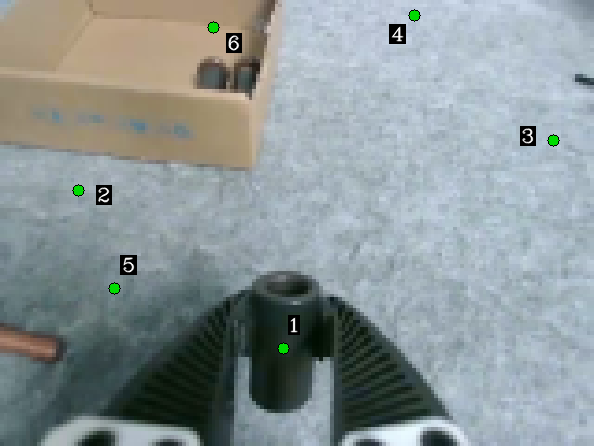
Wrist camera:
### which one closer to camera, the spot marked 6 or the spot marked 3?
the spot marked 3

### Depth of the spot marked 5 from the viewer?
8 in

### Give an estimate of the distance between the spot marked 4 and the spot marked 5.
13 in

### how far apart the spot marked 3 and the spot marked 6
10 in

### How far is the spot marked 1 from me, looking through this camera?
5 in

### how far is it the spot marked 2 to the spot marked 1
7 in

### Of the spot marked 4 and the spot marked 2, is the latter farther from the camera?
no

